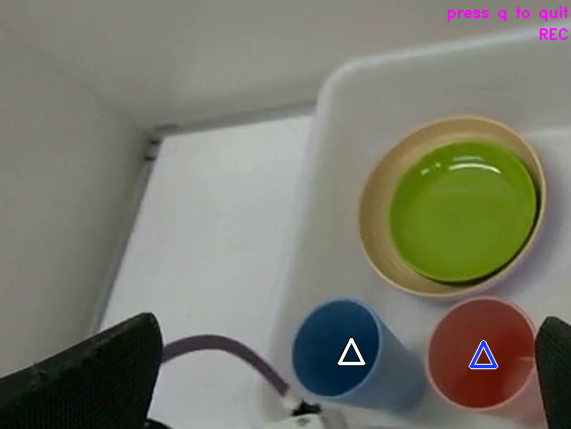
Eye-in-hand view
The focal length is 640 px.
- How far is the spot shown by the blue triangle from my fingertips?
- 37.2 cm
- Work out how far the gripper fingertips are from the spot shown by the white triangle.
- 43.7 cm
